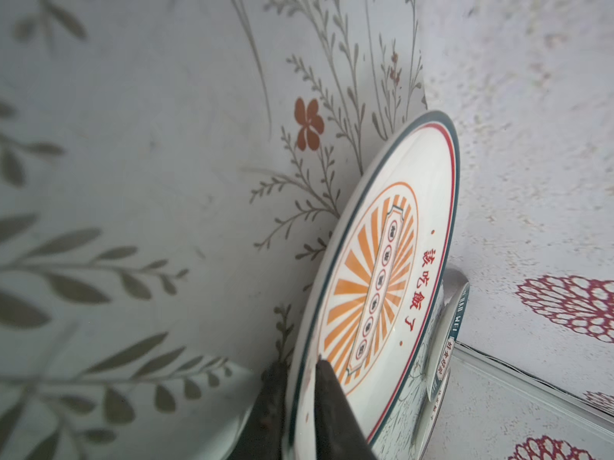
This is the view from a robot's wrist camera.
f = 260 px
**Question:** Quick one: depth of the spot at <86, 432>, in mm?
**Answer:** approx. 52mm

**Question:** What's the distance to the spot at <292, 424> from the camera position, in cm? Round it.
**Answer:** approx. 8cm

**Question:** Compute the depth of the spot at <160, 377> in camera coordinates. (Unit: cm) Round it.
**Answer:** approx. 6cm

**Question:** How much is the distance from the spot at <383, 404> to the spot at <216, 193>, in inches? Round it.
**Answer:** approx. 8in

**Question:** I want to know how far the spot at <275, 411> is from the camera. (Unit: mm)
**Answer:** approx. 68mm

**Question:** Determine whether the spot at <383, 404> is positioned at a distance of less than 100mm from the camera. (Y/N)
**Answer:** N

